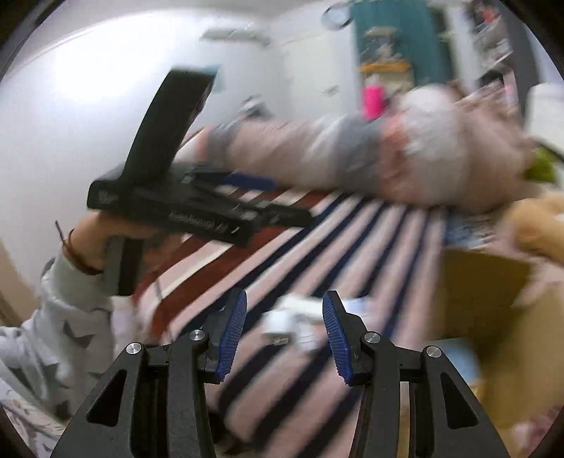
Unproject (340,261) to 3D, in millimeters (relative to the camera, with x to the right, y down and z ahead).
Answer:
(121, 43, 436)

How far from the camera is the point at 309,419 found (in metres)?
0.199

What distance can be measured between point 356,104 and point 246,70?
1630 mm

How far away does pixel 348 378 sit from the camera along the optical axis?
62 mm

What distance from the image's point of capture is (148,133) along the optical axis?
10.8 centimetres

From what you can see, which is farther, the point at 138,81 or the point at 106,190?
the point at 138,81

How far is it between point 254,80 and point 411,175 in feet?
9.900

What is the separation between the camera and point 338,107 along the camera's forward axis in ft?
8.886

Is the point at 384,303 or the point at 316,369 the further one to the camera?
the point at 384,303

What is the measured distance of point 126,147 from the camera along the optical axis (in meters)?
1.637

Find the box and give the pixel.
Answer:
[494, 317]

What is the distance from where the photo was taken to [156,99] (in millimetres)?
99

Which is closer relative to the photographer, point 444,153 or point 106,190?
point 106,190

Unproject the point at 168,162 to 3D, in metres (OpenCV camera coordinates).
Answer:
(-0.076, -0.052, 0.124)

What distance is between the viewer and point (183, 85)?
0.101m

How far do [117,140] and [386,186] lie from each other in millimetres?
2334

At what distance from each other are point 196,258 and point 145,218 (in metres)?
0.419

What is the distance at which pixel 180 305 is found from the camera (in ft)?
1.287
